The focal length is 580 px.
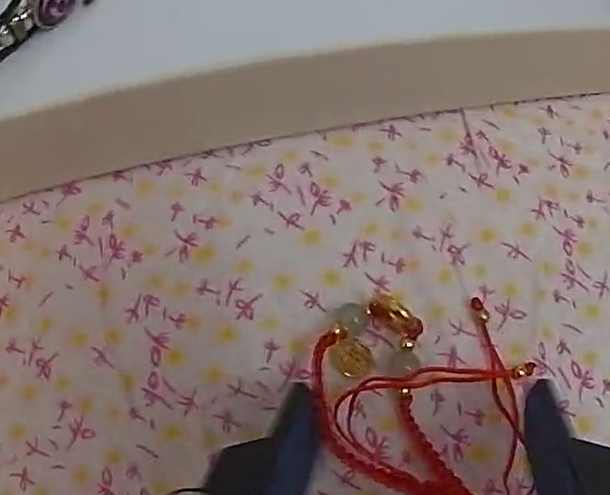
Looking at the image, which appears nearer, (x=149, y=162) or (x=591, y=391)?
(x=591, y=391)

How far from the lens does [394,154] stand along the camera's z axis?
0.16m

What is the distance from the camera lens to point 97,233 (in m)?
0.15

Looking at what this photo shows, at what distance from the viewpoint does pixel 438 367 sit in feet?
0.43

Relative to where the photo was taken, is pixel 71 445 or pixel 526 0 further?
pixel 526 0

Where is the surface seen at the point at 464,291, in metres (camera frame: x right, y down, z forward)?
(0.040, 0.011, 0.141)

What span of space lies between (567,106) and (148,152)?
0.13 meters

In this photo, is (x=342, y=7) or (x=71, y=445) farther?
(x=342, y=7)

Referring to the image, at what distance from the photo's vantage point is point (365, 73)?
0.14m

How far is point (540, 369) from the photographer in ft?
0.43

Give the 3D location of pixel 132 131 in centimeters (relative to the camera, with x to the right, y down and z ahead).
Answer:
(-4.5, -2.9, 14.3)

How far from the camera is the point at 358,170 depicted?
15.7cm

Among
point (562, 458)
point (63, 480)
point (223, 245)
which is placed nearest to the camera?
point (562, 458)

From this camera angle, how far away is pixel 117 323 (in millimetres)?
139

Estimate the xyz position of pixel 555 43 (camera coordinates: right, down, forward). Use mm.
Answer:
(66, -57, 141)

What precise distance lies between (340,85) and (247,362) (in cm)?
7.2

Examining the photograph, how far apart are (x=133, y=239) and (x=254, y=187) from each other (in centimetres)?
3.5

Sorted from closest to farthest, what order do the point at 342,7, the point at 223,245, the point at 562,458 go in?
the point at 562,458 < the point at 223,245 < the point at 342,7

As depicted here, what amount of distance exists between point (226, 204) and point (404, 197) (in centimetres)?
4.7

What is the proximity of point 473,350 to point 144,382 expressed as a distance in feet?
0.26

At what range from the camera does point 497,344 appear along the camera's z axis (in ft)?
0.44

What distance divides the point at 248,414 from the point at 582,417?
3.15 inches

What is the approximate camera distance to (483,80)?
0.15m
